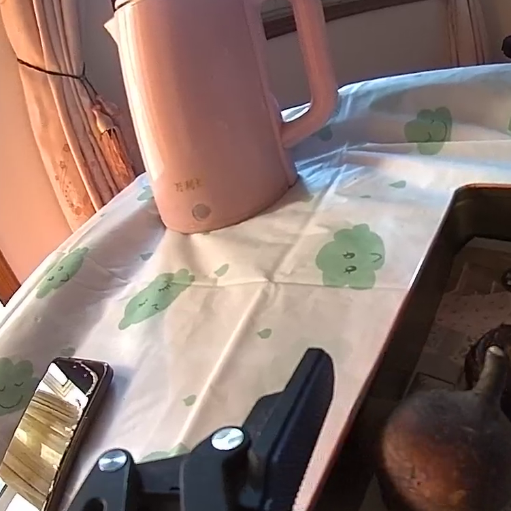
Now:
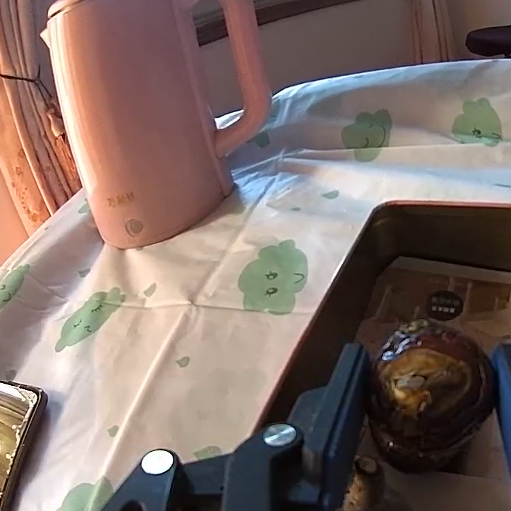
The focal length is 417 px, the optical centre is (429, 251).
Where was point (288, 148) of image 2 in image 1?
[352, 142]
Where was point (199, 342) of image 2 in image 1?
[280, 315]
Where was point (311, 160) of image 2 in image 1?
[376, 153]
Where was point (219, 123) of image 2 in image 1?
[285, 116]
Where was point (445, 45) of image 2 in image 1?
[481, 50]
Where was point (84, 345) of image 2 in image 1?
[151, 322]
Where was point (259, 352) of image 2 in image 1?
[344, 323]
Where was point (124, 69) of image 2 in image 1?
[197, 59]
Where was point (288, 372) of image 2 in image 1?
[396, 326]
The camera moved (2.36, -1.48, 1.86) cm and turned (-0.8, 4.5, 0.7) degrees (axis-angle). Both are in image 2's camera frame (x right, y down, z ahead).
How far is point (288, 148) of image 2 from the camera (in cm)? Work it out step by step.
Match in image 1: (352, 142)
Lens distortion: too large to triangulate
Depth ≈ 35.9 cm
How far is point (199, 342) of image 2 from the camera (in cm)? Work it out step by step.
Match in image 1: (280, 315)
Lens distortion: too large to triangulate
Depth ≈ 19.6 cm
